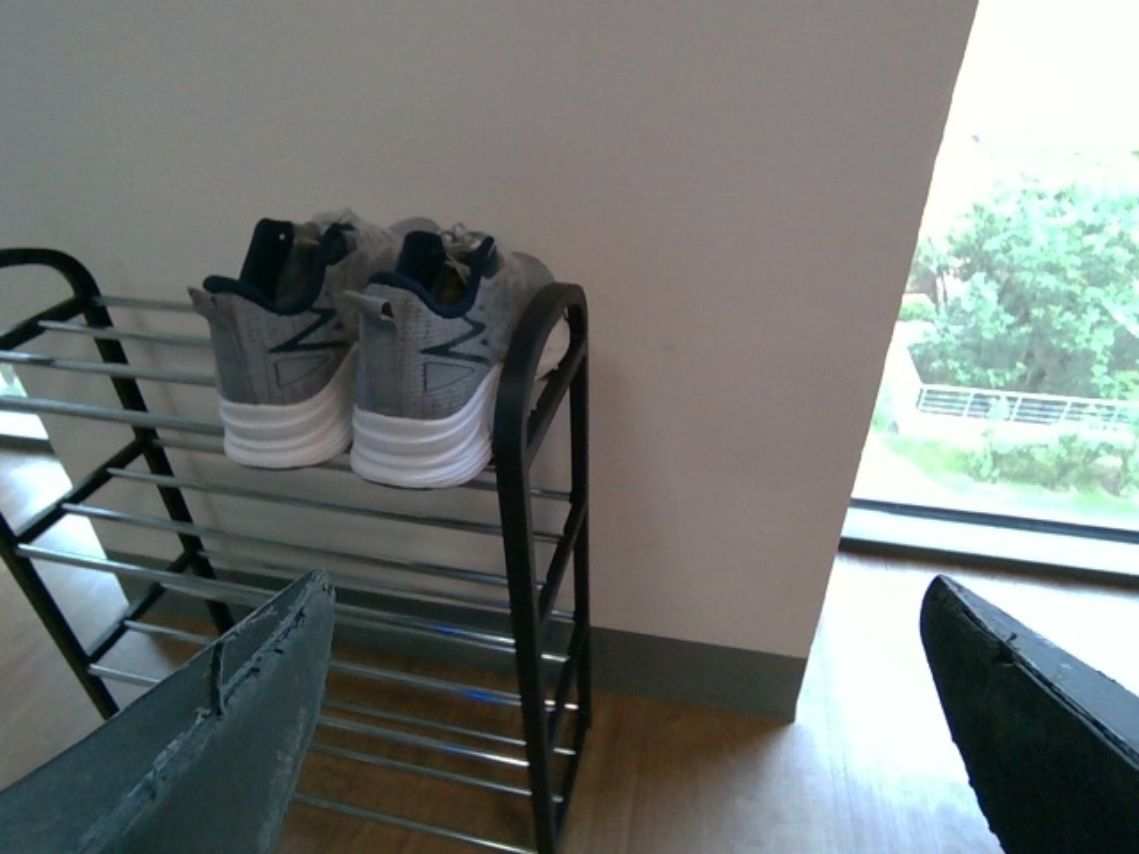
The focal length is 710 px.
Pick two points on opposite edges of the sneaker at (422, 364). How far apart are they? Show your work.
Real size ≈ 16.2 cm
Edges: (382, 481), (469, 232)
Size in pixels = √((469 − 382)² + (481 − 232)²) = 264 px
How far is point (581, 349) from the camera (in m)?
0.544
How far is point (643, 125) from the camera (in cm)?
53.9
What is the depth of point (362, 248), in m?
0.430
